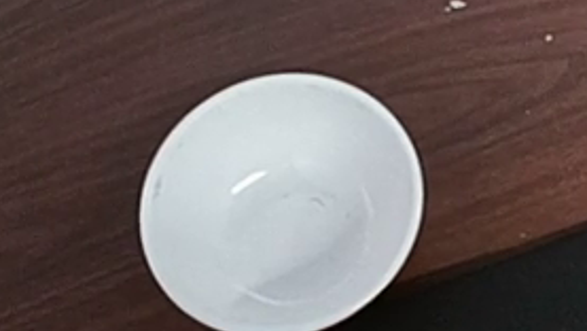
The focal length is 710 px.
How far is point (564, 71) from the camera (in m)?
0.365
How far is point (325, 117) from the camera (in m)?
0.311
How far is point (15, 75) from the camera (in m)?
0.396
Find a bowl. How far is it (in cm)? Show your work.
Location: (280, 206)
Edges: (140, 206), (422, 206)
Apparent span = 422 - 140 = 282 px
Actual span ≈ 11.7 cm
Distance from the camera = focal length × actual span / apparent span = 710 × 11.7 / 282 = 29.5 cm
